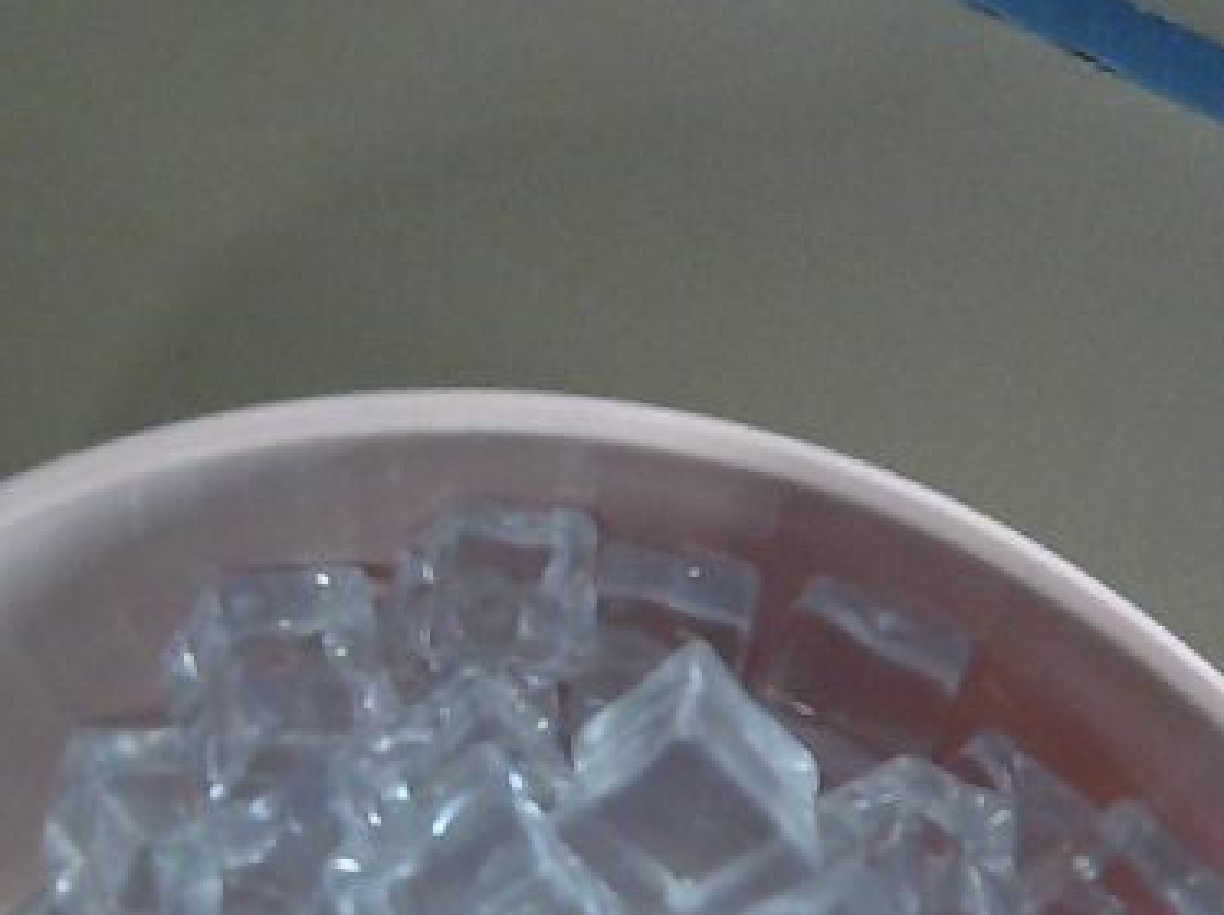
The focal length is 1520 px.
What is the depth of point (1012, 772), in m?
0.182
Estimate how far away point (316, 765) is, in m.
0.174
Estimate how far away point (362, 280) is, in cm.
22.6
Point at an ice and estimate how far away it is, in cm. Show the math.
Position in the image: (684, 811)
Opposite edges: (608, 709), (771, 889)
Size in the image = √((771 − 608)² + (889 − 709)²) = 243 px
True size ≈ 2.7 cm
Depth = focal length × true size ÷ size in the image = 1520 × 2.7 ÷ 243 = 16.9 cm
